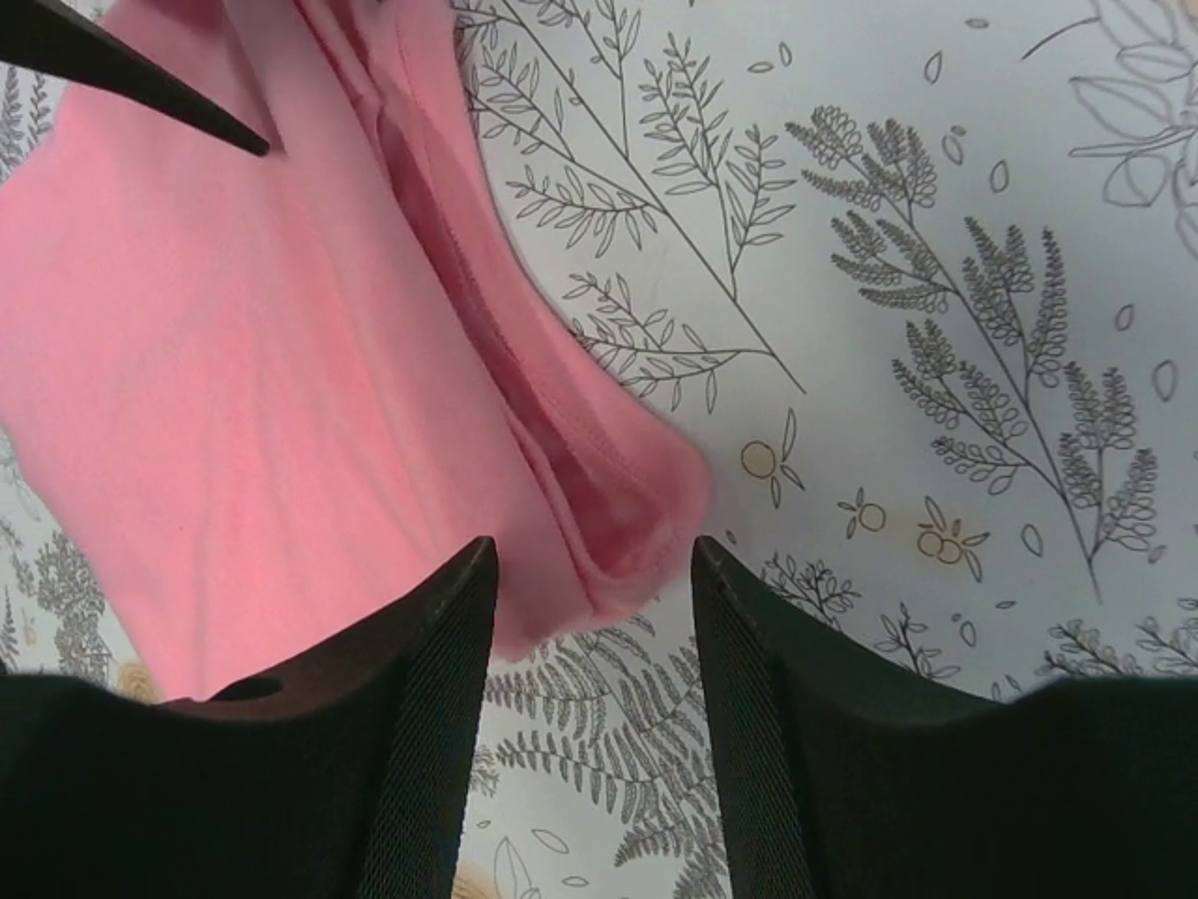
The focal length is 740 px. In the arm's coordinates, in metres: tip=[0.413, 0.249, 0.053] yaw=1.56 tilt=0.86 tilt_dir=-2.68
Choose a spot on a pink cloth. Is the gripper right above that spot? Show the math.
Pink cloth: at (289, 373)
Spot straight below the gripper: (661, 519)
Offset right in the picture ~ -0.104 m
Offset up in the picture ~ 0.035 m
Picture right, in the arm's axes = (cos(yaw), sin(yaw)) = (cos(1.56), sin(1.56)) = (0.011, 1.000)
Picture up, in the arm's axes = (-sin(yaw), cos(yaw)) = (-1.000, 0.011)
Move = offset right * picture right + offset up * picture up = -0.104 * (0.011, 1.000) + 0.035 * (-1.000, 0.011) = (-0.036, -0.104) m
Goal = tip + move = (0.413, 0.249) + (-0.036, -0.104) = (0.377, 0.145) m
Length of the move = sqrt((-0.036)**2 + (-0.104)**2) = 0.110 m
Lined up (within 0.02 m)? 0.110 >= 0.02, so no
